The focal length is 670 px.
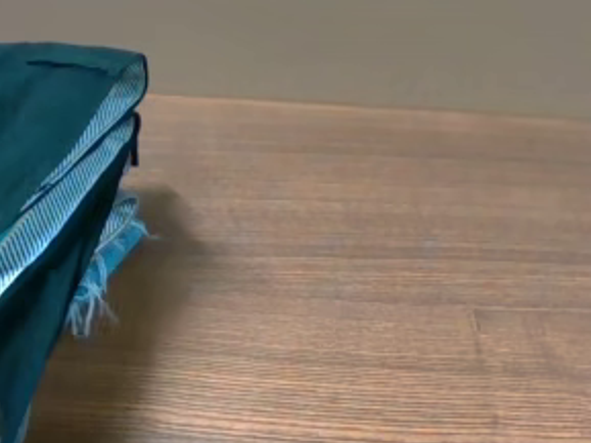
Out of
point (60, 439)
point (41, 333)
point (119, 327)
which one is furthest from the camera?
point (119, 327)

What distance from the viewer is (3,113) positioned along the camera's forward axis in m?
0.32

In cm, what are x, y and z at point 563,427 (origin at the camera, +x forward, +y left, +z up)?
(31.2, -12.6, -9.7)

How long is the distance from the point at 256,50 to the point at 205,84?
0.199 ft

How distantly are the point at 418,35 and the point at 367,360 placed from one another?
0.34 metres

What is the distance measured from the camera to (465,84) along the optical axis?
596 mm

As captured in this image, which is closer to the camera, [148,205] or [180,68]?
[148,205]

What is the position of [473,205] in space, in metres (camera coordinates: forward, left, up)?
(0.477, -0.129, 0.012)

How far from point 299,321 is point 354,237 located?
0.292 ft

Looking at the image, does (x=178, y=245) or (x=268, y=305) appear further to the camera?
(x=178, y=245)

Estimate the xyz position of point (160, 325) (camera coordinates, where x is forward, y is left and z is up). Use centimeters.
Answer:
(36.5, 7.2, -5.6)

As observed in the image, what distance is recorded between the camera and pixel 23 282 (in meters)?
0.26

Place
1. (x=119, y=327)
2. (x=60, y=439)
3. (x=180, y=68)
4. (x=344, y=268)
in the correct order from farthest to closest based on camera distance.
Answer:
(x=180, y=68), (x=344, y=268), (x=119, y=327), (x=60, y=439)

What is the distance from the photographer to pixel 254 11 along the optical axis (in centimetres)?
57.5

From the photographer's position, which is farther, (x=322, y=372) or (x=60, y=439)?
(x=322, y=372)

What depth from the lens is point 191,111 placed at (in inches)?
23.41

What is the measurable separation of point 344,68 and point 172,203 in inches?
8.80

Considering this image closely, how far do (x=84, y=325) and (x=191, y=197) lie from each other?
143 mm

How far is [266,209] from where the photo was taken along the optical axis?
1.525 feet

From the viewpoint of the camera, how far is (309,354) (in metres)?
0.35

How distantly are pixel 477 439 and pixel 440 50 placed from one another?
37.6cm

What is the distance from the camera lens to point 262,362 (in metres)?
0.34

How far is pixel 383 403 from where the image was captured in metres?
0.32
